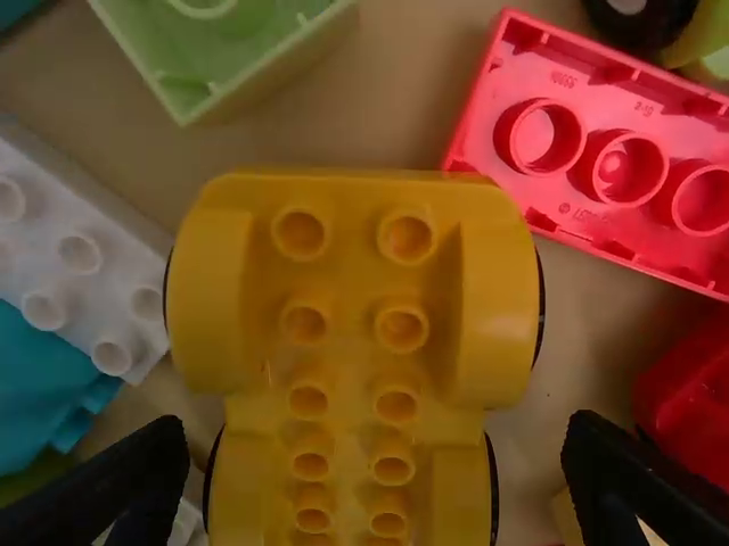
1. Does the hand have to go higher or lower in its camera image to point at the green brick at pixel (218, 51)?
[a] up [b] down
a
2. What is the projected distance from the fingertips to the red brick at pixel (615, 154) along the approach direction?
0.6 in
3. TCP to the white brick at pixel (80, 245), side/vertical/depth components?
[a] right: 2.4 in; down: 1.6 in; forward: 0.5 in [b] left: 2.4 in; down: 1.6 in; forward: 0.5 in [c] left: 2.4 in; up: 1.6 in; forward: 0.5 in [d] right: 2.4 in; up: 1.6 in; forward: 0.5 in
c
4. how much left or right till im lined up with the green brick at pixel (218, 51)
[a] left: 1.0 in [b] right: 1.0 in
a
